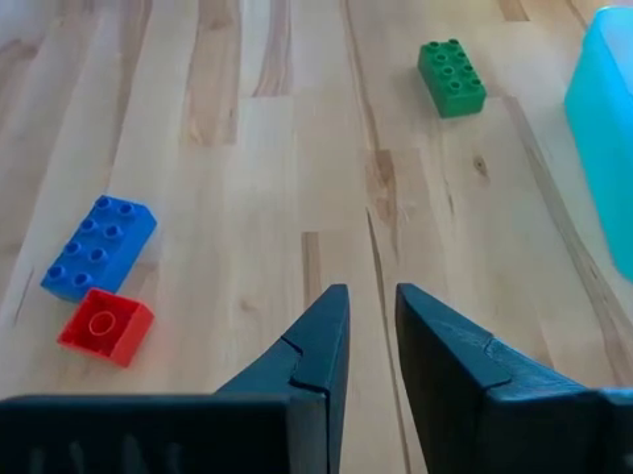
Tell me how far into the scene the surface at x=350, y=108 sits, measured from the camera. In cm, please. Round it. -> 33
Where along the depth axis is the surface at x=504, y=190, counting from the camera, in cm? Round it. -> 28
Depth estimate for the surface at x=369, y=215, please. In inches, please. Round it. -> 11
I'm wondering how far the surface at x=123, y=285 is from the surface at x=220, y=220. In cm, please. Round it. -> 7
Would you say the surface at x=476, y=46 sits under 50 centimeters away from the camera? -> Yes.
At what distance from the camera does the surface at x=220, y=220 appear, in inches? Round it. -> 11
